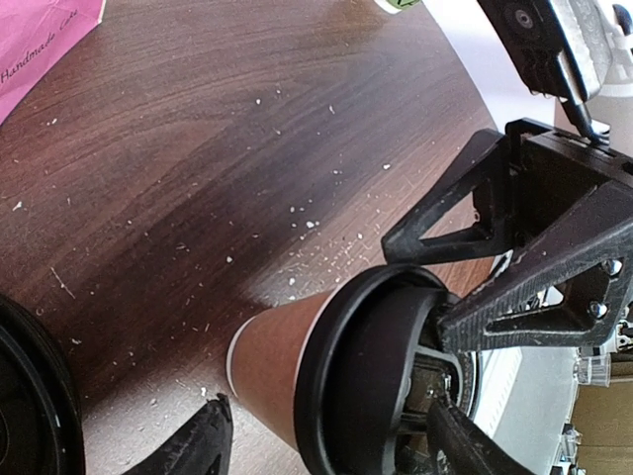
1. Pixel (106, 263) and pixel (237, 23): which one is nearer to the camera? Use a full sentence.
Of the two, pixel (106, 263) and pixel (237, 23), the one nearest the camera is pixel (106, 263).
